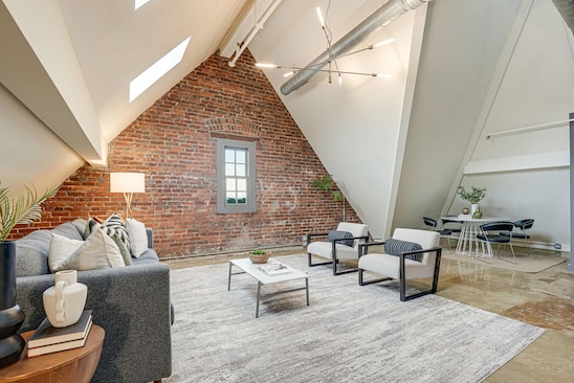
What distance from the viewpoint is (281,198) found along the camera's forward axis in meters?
6.42

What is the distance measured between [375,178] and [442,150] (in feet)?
4.45

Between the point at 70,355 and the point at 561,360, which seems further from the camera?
the point at 561,360

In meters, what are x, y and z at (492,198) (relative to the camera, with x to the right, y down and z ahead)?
(4.66, 0.16, 6.13)

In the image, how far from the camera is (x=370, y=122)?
4.92m

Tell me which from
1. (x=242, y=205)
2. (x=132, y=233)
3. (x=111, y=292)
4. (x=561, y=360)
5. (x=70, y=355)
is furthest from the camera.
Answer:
(x=242, y=205)

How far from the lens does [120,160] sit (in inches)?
197

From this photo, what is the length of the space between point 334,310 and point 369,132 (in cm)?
335

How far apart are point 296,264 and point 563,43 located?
508cm

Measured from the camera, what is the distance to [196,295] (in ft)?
11.0

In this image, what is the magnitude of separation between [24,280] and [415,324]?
9.04 ft

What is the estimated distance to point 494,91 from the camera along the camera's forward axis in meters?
4.79

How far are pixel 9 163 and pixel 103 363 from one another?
5.51 feet

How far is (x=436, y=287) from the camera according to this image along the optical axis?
3243 millimetres

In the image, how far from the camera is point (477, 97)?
4.70m

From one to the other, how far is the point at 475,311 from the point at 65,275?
3.33 metres

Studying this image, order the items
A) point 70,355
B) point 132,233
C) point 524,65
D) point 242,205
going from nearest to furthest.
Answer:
point 70,355, point 132,233, point 524,65, point 242,205

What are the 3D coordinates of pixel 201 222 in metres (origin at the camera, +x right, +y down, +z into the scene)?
(-1.65, 0.61, 5.57)

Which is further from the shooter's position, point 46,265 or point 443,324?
point 443,324

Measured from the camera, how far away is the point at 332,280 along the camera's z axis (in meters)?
3.79

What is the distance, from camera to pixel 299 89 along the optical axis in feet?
19.0

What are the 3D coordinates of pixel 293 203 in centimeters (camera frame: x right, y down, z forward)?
(18, 29, 658)

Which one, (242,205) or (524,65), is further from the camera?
(242,205)
